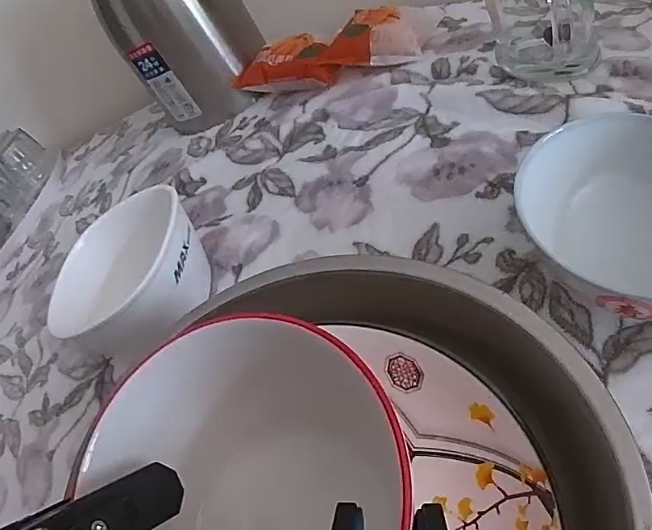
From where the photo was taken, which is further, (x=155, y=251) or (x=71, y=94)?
(x=71, y=94)

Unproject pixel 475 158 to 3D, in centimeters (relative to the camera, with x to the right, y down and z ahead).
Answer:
(9.1, -7.1, 30.0)

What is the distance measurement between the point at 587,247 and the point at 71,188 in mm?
590

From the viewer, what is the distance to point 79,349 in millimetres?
357

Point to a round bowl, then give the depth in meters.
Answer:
(639, 214), 0.201 meters

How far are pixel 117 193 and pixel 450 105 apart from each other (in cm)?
34.1

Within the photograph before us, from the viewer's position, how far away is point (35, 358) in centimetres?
38.2

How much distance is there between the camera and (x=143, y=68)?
432 millimetres

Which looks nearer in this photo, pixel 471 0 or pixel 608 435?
pixel 608 435

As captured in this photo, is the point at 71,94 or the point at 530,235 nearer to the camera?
the point at 530,235

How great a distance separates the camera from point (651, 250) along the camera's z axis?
0.190m

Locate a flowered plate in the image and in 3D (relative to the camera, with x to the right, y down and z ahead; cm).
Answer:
(500, 463), at (5.6, 6.2, 14.2)

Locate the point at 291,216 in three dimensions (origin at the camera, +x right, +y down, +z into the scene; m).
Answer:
(-0.023, -0.033, 0.335)

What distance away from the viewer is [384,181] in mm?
317

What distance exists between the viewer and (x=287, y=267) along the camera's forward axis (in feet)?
0.690

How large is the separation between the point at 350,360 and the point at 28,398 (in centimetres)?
35.4

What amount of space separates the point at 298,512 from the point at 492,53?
375 mm

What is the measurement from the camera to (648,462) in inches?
6.10

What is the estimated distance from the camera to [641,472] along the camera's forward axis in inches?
4.39
